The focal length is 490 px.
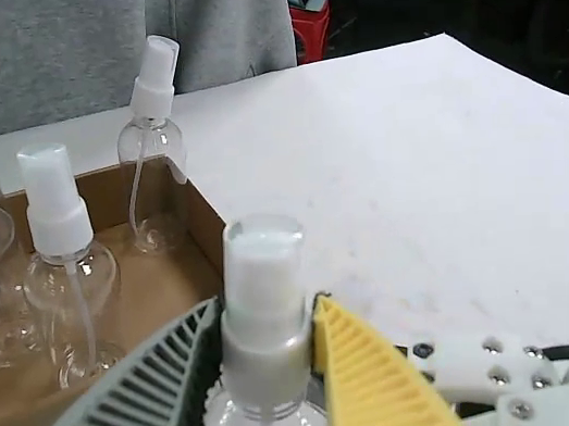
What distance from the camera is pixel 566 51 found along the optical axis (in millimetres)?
1768

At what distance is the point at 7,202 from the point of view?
1.022 feet

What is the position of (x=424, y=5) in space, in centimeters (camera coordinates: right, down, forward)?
(50.3, -74.4, 178.5)

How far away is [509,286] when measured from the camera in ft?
1.174

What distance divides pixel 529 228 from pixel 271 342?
1.168 ft

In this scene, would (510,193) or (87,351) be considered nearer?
(87,351)

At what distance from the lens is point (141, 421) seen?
3.27 inches

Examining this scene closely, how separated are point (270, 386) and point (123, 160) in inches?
9.26

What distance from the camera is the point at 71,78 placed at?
0.451 meters

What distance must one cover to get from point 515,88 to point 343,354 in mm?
594

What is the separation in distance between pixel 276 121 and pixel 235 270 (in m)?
0.396

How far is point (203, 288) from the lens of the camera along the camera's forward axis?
32.3 centimetres

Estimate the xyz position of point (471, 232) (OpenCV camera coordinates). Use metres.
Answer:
(0.150, 0.015, 0.398)

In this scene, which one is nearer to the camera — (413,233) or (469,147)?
(413,233)

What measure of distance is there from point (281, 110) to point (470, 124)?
0.201 meters

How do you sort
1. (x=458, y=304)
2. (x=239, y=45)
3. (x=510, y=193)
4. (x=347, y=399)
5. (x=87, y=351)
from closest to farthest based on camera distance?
(x=347, y=399) < (x=87, y=351) < (x=458, y=304) < (x=510, y=193) < (x=239, y=45)

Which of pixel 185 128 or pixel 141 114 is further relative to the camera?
pixel 185 128

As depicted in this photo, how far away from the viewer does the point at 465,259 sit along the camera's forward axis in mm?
375

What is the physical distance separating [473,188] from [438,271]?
0.117 metres

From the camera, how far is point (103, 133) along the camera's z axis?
1.472ft

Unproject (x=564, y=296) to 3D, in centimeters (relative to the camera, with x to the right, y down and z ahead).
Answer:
(19.9, 5.9, 35.6)

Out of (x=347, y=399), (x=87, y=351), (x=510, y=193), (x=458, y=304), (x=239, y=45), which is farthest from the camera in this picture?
(x=239, y=45)

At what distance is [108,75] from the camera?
1.542 feet
